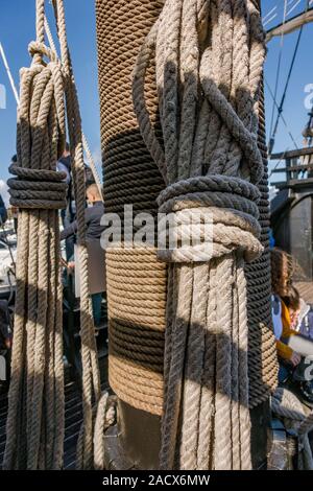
The rope knot at (210, 218) — how wide is it in reality? A rough figure will do.
Answer: To fit around the rope knot at (210, 218), the fingers should spread 0.2 m.
So how far is the hanging rope coil at (37, 188) from the woman in yellow top at (280, 304)? A rough figure will do.
Answer: The segment joining the hanging rope coil at (37, 188) and the woman in yellow top at (280, 304) has a length of 1.9 m.
Say the depth of the rope knot at (210, 218). A rough figure will do.
Answer: The rope knot at (210, 218) has a depth from the camera of 1.1 m.
